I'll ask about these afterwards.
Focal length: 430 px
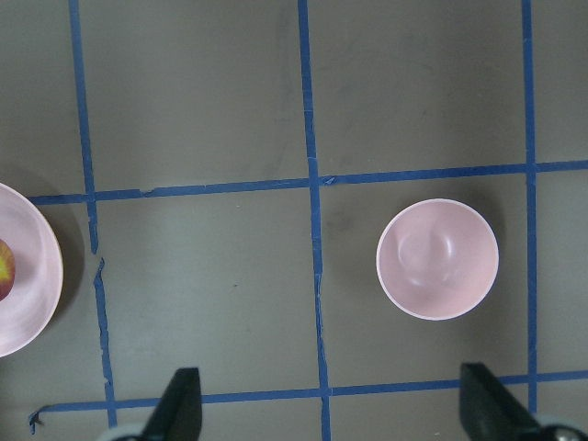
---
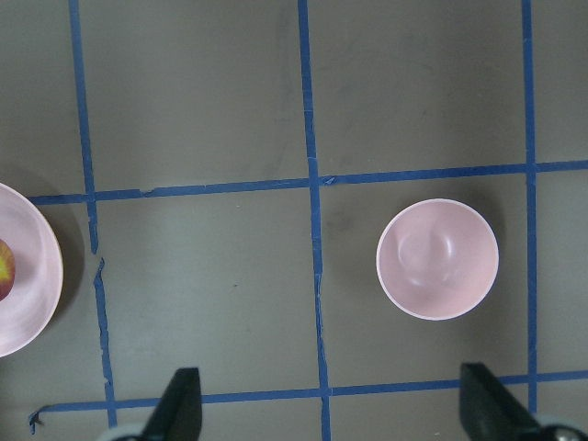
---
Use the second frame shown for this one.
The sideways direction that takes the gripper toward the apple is left.
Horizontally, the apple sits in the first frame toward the left.
